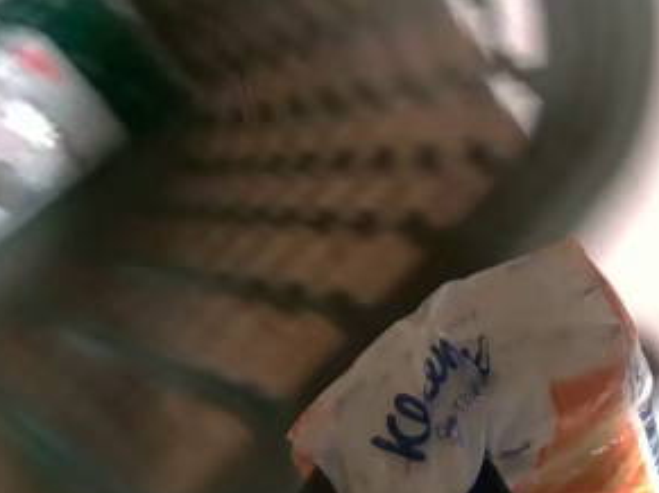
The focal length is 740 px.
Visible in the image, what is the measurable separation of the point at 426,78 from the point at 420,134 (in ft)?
0.08

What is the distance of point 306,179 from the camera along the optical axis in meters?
0.30

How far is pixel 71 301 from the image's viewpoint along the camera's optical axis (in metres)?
0.31

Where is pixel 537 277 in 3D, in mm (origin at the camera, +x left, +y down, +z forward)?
(-27, 4, 93)

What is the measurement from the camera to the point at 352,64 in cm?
31.0

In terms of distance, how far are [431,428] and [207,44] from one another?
0.32 m

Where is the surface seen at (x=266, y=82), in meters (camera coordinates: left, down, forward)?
(0.029, -0.078, 0.352)

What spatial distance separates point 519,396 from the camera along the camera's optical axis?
0.08m

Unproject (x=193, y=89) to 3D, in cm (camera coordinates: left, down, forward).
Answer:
(6.9, -8.2, 38.8)

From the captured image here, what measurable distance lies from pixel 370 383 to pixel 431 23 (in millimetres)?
212

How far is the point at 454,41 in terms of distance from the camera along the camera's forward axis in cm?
27.0

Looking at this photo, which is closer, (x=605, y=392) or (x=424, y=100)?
(x=605, y=392)

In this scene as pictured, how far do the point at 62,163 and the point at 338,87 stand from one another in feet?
0.45

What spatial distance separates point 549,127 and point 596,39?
31 mm

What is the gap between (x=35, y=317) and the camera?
1.032 ft

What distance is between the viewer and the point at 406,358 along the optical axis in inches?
3.43

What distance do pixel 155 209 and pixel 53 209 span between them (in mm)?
47

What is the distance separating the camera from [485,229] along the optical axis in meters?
0.22

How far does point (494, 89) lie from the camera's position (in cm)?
25.4
